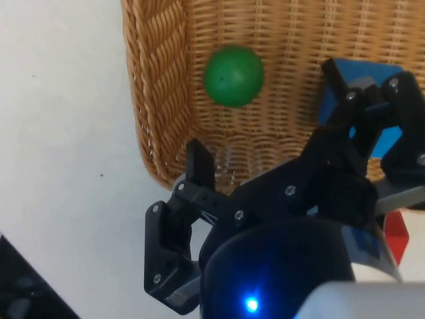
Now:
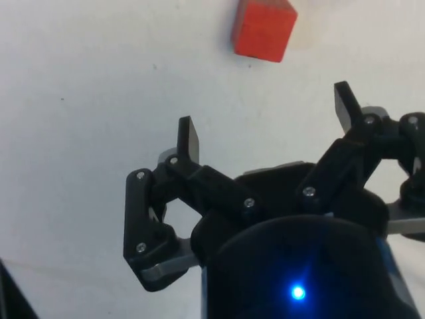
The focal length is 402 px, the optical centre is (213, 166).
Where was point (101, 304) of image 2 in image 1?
out of view
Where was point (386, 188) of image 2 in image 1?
out of view
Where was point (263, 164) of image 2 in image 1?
out of view
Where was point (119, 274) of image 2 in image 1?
out of view
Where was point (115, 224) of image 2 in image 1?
out of view
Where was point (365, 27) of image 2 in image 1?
out of view
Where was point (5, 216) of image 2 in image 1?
out of view
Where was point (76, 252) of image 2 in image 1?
out of view
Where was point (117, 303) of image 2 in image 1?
out of view
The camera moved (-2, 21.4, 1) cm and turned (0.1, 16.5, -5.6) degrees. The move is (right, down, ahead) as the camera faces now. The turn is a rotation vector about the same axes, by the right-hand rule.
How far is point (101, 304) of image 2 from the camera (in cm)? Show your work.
In image 1: out of view, so can't triangulate
Depth by eye ≈ 68.3 cm
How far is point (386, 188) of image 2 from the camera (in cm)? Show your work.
In image 1: out of view, so can't triangulate
Depth by eye ≈ 56.8 cm
